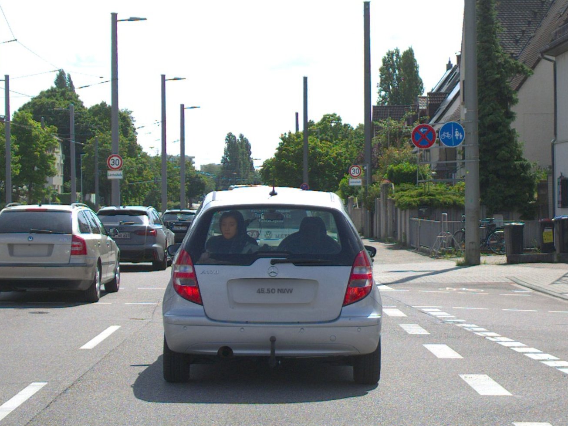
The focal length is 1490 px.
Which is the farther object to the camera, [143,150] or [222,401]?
[143,150]

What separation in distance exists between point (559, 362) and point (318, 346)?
3505 mm

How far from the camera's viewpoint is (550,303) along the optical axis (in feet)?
76.3

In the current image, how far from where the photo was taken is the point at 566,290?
26503mm

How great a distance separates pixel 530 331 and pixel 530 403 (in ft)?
21.2

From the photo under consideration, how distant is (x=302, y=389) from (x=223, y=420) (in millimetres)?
1787

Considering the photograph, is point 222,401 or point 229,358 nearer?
point 222,401

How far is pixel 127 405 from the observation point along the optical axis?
1048 centimetres

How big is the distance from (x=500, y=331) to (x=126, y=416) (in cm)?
827

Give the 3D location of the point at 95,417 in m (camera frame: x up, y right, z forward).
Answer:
(-1.34, -1.25, 9.87)

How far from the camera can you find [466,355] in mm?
14398

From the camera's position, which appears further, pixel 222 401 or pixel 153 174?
pixel 153 174

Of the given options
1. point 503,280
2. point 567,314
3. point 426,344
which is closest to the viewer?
point 426,344

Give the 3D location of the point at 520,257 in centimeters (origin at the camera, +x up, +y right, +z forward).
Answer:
(-103, 553, 3490)

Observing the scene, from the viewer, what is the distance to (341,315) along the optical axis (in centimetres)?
1111

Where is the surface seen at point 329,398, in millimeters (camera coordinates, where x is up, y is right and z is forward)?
(-1351, 338, 10960)

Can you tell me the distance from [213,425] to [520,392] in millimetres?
3027

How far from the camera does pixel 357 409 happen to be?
1038 cm

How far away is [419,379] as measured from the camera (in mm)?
12314

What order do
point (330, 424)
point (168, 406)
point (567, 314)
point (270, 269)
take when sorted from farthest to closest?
point (567, 314) → point (270, 269) → point (168, 406) → point (330, 424)

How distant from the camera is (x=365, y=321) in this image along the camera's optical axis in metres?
11.1

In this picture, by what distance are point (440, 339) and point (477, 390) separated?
450 cm

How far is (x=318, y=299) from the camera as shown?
11.0 metres
